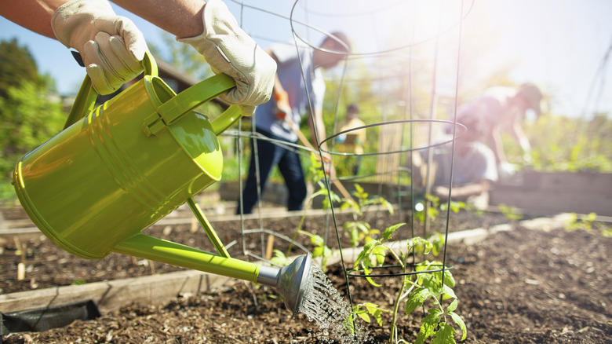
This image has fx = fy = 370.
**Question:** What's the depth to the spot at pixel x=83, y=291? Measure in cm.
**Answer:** About 119.6 cm

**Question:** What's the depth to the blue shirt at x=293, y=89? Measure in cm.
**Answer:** About 232.6 cm

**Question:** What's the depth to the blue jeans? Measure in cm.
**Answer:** About 219.4 cm

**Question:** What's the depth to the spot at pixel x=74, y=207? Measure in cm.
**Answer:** About 79.0 cm

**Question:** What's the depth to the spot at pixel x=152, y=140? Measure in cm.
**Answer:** About 78.8 cm

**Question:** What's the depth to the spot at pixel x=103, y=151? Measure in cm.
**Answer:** About 79.0 cm

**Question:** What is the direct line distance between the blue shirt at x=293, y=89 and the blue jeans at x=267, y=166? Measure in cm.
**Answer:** About 52.8 cm

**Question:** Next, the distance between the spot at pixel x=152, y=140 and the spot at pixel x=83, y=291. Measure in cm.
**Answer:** About 72.8 cm

